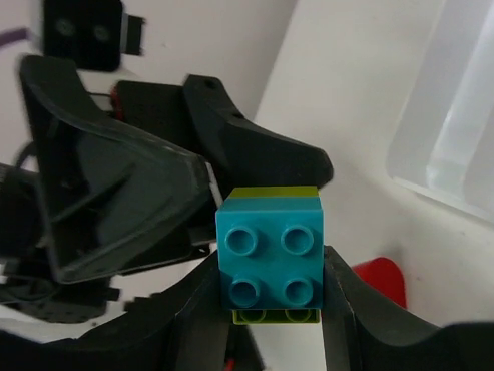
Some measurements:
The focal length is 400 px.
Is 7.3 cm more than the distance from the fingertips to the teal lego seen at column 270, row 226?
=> Yes
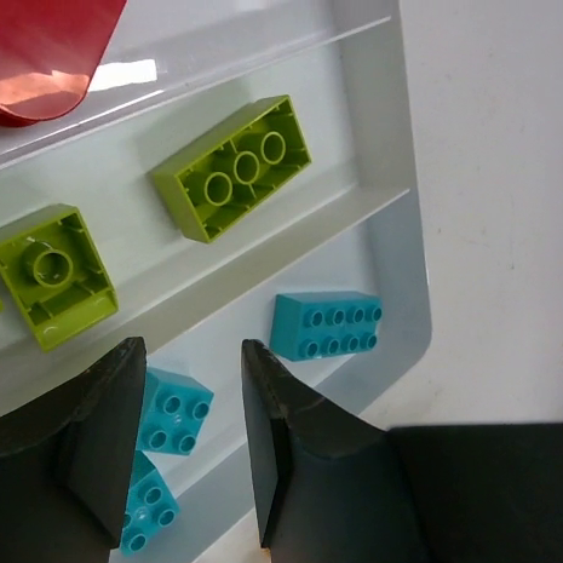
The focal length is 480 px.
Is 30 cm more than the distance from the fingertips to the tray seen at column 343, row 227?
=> Yes
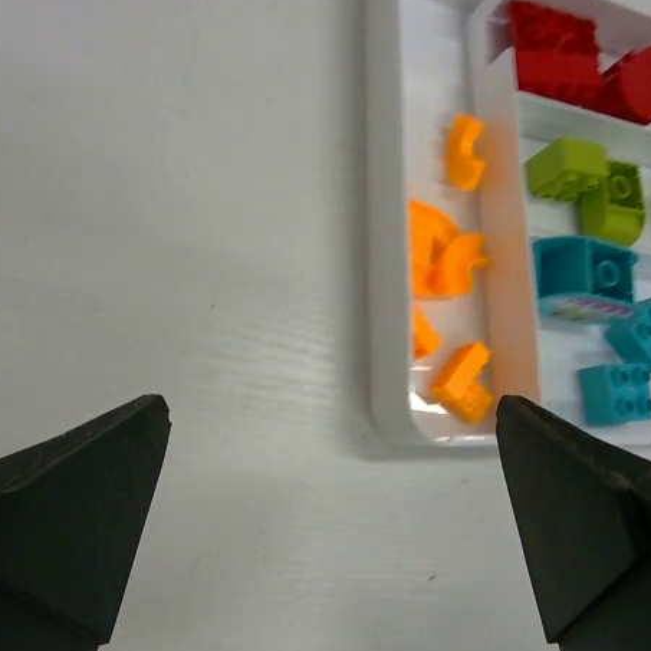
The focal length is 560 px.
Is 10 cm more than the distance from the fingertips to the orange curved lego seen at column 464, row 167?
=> No
